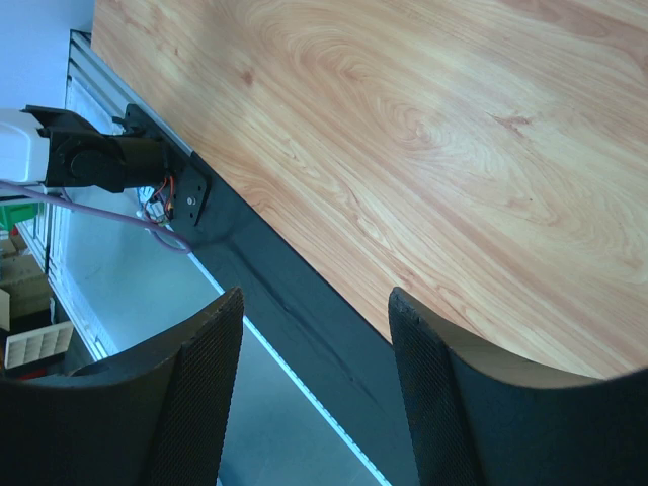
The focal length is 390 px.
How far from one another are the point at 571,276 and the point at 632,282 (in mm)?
31

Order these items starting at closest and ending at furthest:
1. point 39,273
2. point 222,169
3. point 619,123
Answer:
point 619,123 < point 222,169 < point 39,273

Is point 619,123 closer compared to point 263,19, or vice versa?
point 619,123

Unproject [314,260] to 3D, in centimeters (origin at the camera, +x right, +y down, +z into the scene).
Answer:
(-0.5, 1.9, 38.7)

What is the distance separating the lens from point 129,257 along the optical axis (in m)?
0.636

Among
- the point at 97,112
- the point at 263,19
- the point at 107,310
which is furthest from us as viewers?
the point at 107,310

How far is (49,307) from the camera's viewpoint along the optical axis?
12.916 feet

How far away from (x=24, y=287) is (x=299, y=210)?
4286mm

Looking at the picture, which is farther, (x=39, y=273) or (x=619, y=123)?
(x=39, y=273)

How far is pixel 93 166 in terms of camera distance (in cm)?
40.9

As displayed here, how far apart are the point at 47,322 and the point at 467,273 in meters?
4.674

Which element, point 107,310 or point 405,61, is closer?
point 405,61

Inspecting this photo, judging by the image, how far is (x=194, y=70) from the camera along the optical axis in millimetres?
447

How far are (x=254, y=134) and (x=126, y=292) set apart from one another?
1.389ft

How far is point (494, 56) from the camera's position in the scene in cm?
25.2

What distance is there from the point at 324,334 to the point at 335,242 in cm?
9.6

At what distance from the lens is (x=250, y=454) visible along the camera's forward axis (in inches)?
20.27

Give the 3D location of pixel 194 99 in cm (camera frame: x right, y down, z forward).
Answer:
(-14.6, -16.6, 45.7)

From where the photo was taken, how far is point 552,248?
0.253m

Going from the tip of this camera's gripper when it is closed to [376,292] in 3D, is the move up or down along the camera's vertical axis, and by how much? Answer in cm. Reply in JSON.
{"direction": "down", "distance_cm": 2.5}

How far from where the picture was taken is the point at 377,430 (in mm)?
371

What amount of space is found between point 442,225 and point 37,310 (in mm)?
4652

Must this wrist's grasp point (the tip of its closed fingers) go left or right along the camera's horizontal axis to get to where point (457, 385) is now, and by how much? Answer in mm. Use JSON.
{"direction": "right", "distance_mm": 28}

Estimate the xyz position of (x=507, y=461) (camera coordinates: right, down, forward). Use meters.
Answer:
(0.030, 0.035, 0.061)

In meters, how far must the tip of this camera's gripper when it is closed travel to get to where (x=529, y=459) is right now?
0.099

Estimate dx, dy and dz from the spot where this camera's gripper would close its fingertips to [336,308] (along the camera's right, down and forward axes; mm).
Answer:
(17, 44, 229)

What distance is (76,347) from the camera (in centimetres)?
380.9
